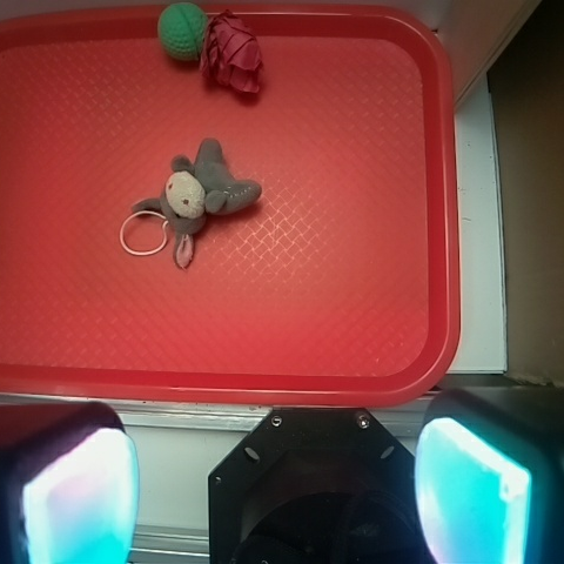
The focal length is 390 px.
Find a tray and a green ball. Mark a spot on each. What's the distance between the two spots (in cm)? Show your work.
Tray: pixel (378, 235), depth ≈ 28.9 cm
Green ball: pixel (182, 29), depth ≈ 28.2 cm
Gap in the image plane ≈ 21.4 cm
Depth gap = 28.9 - 28.2 = 0.7 cm
Distance = √(gap in the image plane² + depth gap²) = √(21.4² + 0.7²) = 21.4 cm
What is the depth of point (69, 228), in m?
0.292
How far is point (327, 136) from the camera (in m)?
0.297
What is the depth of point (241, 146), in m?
0.296
